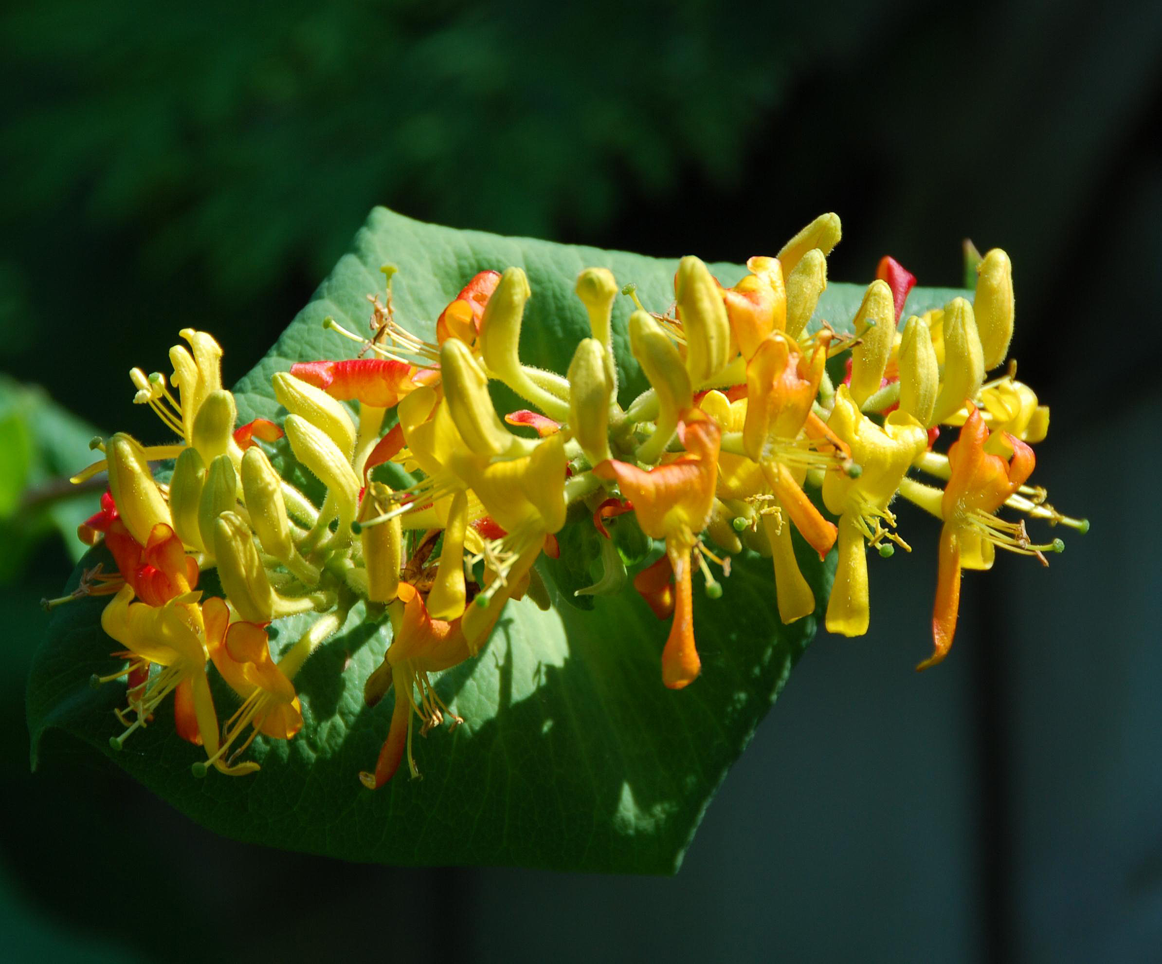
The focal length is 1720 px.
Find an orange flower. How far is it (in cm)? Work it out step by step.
Pixel: (677, 523)
Endpoints: (679, 689), (683, 414)
Apparent size = sqrt((683 - 679)^2 + (689 - 414)^2) = 275 px
Physical size: about 2.3 cm
Depth = focal length * physical size / apparent size = 1720 * 2.3 / 275 = 14.4 cm
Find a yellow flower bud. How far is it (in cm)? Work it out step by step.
Pixel: (660, 380)
Endpoints: (646, 312), (660, 456)
Apparent size = sqrt((660 - 646)^2 + (456 - 312)^2) = 145 px
Physical size: about 1.2 cm
Depth = focal length * physical size / apparent size = 1720 * 1.2 / 145 = 14.2 cm
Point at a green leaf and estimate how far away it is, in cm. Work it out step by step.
Pixel: (537, 670)
Endpoints: (237, 837), (948, 293)
Apparent size = sqrt((948 - 237)^2 + (837 - 293)^2) = 895 px
Physical size: about 9.4 cm
Depth = focal length * physical size / apparent size = 1720 * 9.4 / 895 = 18.1 cm
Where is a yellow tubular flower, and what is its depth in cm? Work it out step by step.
Pixel: (864, 501)
Endpoints: (844, 634), (888, 415)
Apparent size = sqrt((888 - 844)^2 + (634 - 415)^2) = 223 px
Physical size: about 2.0 cm
Depth = focal length * physical size / apparent size = 1720 * 2.0 / 223 = 15.4 cm
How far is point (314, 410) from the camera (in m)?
0.160
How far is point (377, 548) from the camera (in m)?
0.147
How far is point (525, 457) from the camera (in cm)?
14.6
